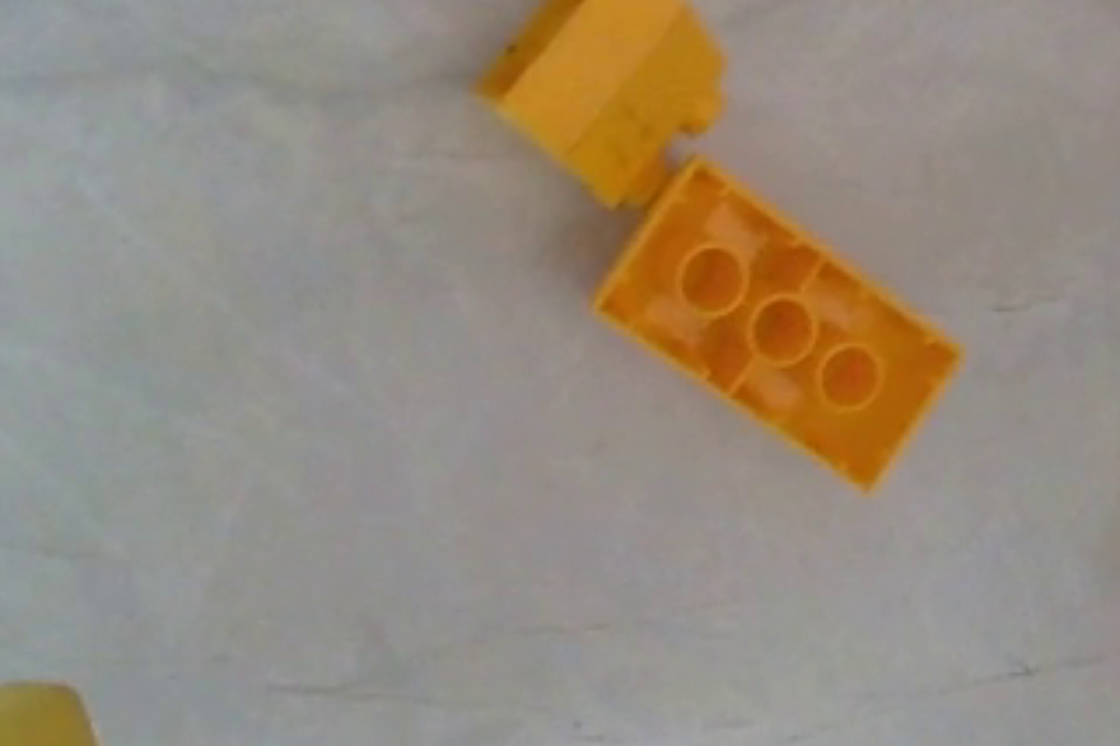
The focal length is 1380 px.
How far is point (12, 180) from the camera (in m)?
0.21
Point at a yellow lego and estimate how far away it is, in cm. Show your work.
Location: (722, 285)
Edge pixels: (730, 397), (826, 254)
Apparent size = sqrt((826 - 730)**2 + (397 - 254)**2) = 172 px
Physical size ~ 3.0 cm
Depth = focal length * physical size / apparent size = 1380 * 3.0 / 172 = 24.1 cm
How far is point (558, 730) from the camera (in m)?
0.26
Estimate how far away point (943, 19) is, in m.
0.26
